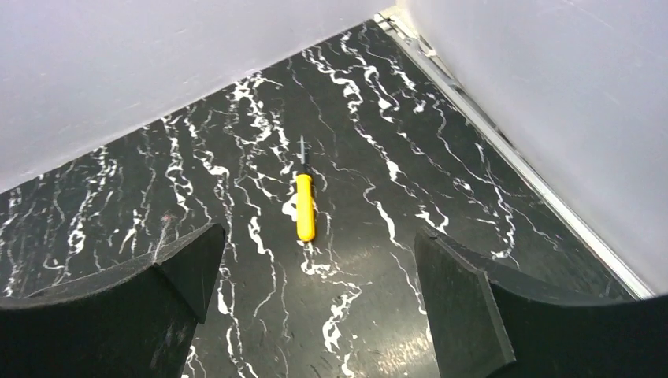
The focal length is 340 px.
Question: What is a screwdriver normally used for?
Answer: It is used for turning screws to tighten or loosen them.

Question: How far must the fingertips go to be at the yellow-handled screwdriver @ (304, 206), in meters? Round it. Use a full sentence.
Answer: The distance from the fingertips to the yellow-handled screwdriver @ (304, 206) is 0.24 metres.

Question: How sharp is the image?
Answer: Fairly clear, slightly soft

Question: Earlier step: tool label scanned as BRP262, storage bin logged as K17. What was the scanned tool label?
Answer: BRP262

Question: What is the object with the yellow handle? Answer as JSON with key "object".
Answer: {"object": "screwdriver"}

